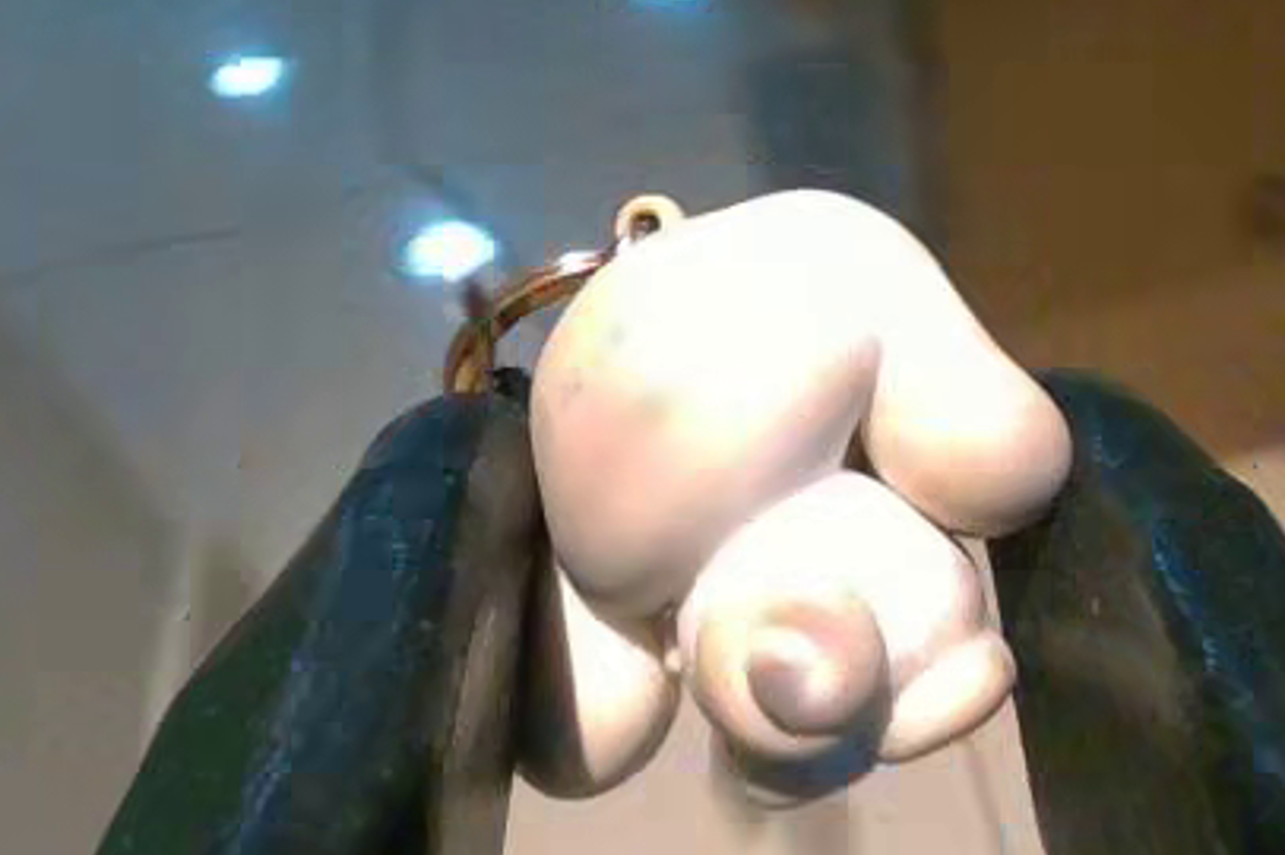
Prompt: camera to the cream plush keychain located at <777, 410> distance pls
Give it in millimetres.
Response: Looks like 78 millimetres.

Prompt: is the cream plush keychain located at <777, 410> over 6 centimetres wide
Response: No

